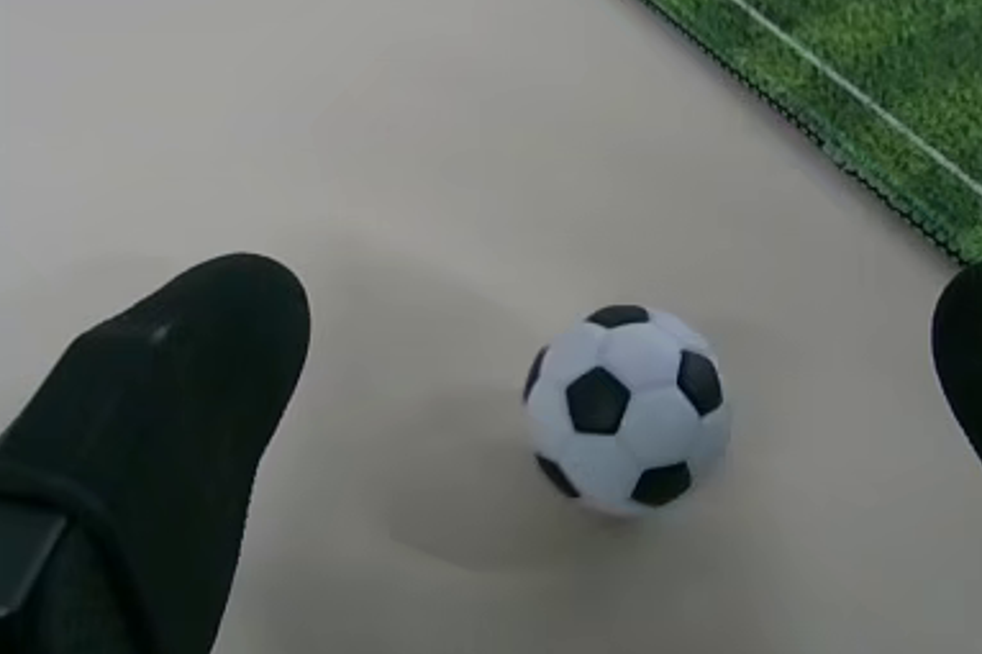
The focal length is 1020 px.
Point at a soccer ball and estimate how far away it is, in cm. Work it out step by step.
Position in the image: (621, 409)
Edges: (537, 455), (716, 366)
Apparent size = √((716 - 537)² + (455 - 366)²) = 200 px
Actual size ≈ 2.2 cm
Distance from the camera = focal length · actual size / apparent size = 1020 · 2.2 / 200 = 11.2 cm
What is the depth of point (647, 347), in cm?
11.2
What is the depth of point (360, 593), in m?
0.107
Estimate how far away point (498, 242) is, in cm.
14.4
